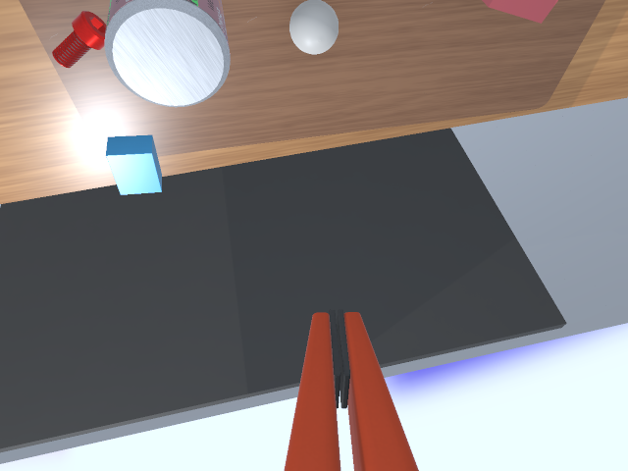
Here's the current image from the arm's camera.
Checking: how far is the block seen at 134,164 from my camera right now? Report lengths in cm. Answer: 40.6
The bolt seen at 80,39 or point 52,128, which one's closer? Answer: bolt seen at 80,39
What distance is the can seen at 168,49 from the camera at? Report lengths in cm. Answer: 22.7
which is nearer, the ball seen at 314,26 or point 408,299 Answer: ball seen at 314,26
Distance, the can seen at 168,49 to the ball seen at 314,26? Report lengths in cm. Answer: 13.7
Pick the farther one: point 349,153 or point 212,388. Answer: point 349,153
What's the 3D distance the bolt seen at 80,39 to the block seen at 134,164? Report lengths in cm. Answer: 12.1
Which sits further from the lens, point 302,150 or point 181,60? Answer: point 302,150
